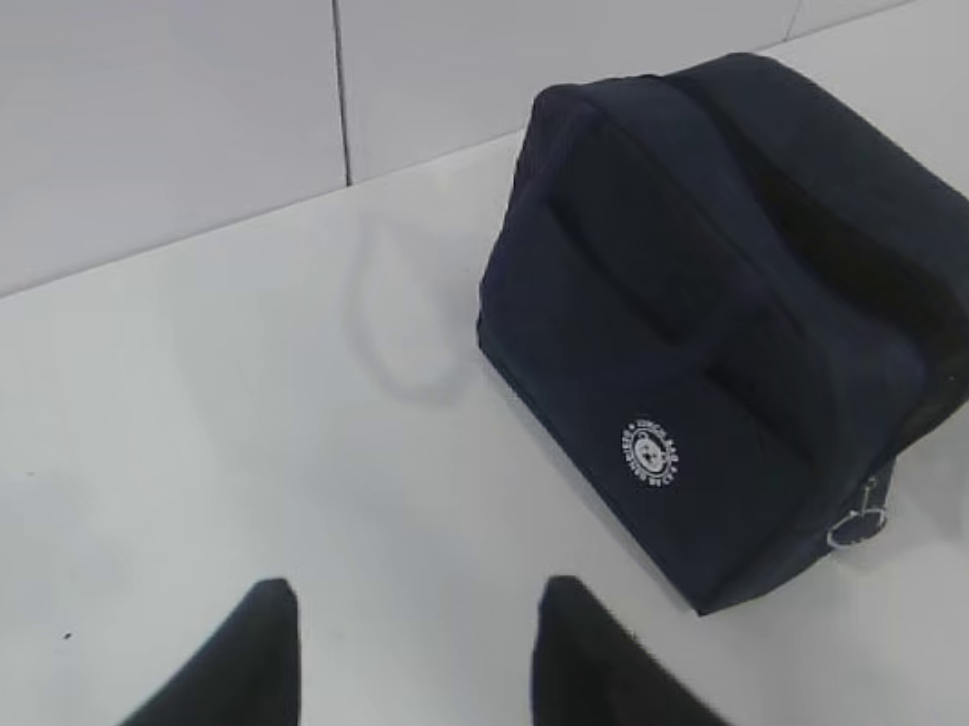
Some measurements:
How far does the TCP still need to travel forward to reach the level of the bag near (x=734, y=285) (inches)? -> Something like 9.4 inches.
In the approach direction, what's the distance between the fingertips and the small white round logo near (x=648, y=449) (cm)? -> Approximately 29.3 centimeters.
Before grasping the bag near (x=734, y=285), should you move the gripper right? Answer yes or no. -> Yes.
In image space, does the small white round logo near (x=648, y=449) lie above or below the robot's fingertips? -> In the shot, the small white round logo near (x=648, y=449) is above the robot's fingertips.
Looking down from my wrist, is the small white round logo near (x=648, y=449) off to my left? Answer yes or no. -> No.
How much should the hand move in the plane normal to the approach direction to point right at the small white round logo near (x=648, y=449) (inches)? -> Move 4.5 inches right and 4.0 inches down.
